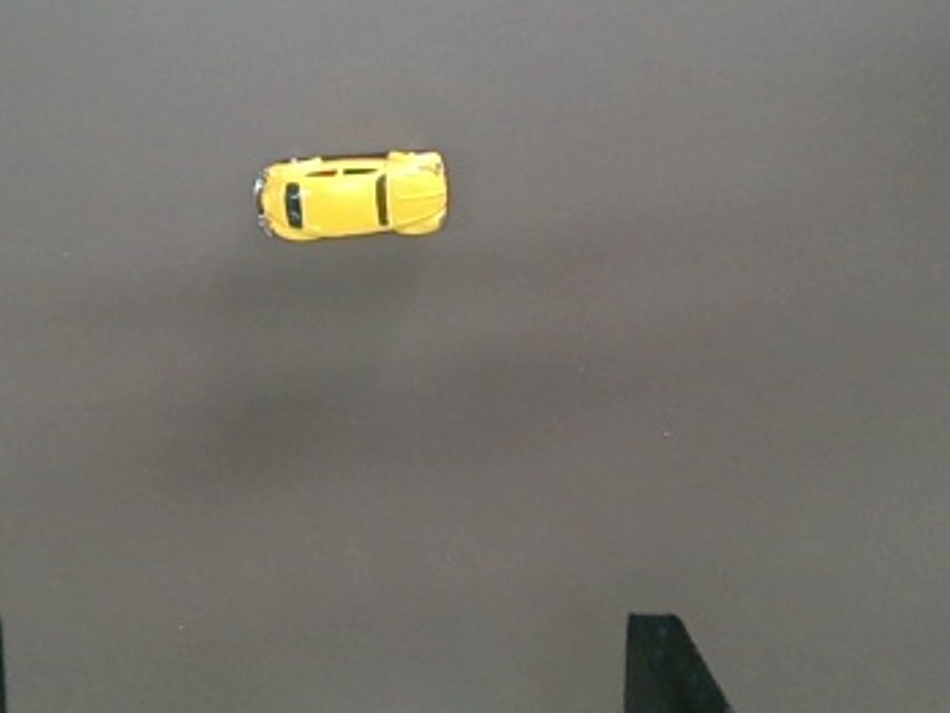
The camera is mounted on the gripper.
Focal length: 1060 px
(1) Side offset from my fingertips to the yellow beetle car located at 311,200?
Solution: 3.1cm left
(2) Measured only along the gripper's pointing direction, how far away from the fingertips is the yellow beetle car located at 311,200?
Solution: 43.0cm
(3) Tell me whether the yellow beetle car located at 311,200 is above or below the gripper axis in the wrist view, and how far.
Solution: 4.3cm up
